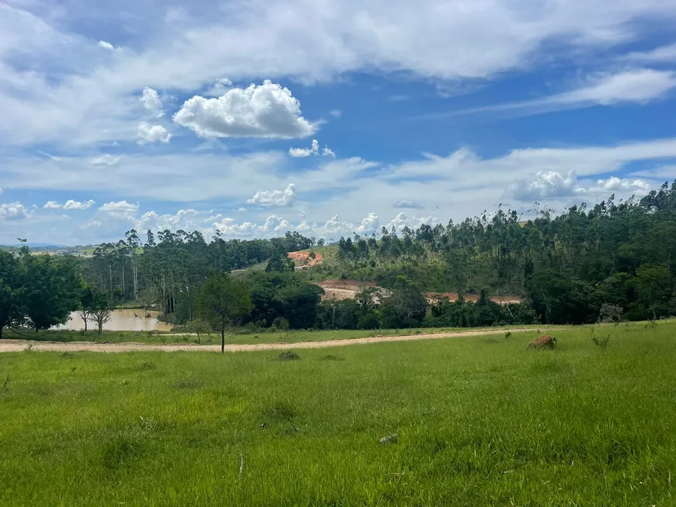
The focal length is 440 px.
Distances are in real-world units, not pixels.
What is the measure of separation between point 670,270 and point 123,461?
7109cm

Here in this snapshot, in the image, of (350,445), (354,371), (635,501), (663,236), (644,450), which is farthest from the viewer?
(663,236)

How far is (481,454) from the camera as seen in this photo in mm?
6285

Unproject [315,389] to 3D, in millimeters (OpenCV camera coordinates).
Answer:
(-640, 3920, 12625)

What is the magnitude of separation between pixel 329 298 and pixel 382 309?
16.1 m

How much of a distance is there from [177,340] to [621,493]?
150 feet

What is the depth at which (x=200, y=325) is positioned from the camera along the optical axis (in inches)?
2438

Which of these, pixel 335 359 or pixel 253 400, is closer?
pixel 253 400

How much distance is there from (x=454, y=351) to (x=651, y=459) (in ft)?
54.4

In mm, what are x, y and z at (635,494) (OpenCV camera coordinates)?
(3247, 2620, 4758)

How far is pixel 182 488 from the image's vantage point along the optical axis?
5.57 m

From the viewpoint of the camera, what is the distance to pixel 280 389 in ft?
41.2

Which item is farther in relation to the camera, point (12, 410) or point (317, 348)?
point (317, 348)

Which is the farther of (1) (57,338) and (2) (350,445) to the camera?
(1) (57,338)

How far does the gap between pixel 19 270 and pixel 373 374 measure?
45.3 meters

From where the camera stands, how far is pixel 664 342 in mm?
15656

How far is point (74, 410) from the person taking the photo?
10750 mm

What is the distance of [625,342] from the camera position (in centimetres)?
1786

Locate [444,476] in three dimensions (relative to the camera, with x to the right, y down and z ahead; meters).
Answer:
(1.38, 2.88, 5.66)

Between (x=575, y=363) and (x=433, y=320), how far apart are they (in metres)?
50.3

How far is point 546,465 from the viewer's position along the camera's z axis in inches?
228

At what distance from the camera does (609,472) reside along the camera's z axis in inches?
210

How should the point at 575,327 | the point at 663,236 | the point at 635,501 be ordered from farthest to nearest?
1. the point at 663,236
2. the point at 575,327
3. the point at 635,501
